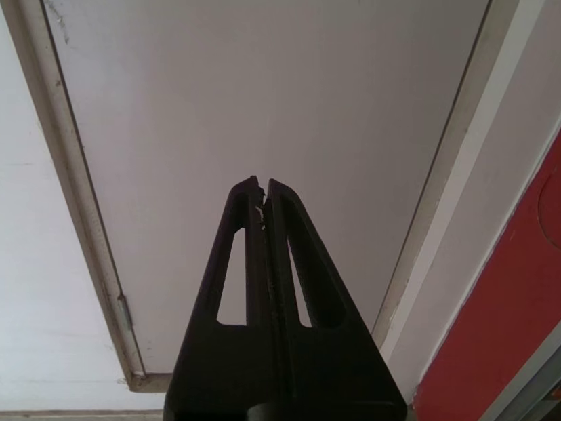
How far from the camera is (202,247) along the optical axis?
736 mm

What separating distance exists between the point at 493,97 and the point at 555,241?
206mm

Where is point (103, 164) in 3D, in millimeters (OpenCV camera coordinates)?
(-257, -67, 608)

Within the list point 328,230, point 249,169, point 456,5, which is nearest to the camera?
point 456,5

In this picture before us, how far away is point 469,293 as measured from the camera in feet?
2.679

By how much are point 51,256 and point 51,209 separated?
10.5 centimetres

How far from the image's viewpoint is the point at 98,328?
2.687 ft

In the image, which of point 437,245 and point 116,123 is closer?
point 116,123

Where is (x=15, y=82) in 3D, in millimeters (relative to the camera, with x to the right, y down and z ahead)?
(-316, -154, 486)

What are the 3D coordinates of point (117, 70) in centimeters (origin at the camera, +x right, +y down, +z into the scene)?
(-20.3, -17.4, 52.3)

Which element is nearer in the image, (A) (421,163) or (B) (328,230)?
(A) (421,163)

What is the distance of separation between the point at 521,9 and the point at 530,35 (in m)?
0.032

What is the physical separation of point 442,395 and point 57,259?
0.781m

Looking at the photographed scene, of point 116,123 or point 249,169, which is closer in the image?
point 116,123

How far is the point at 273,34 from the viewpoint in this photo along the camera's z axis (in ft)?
1.716

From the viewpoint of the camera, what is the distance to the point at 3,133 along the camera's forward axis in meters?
0.527

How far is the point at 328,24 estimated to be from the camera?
1.721ft

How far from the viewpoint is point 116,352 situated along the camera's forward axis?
0.873 meters

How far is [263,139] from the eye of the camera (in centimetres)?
61.4

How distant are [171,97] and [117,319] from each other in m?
0.502

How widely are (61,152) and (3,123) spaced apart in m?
0.084

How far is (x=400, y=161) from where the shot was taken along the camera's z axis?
0.667m

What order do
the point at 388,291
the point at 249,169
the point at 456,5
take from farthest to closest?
the point at 388,291
the point at 249,169
the point at 456,5
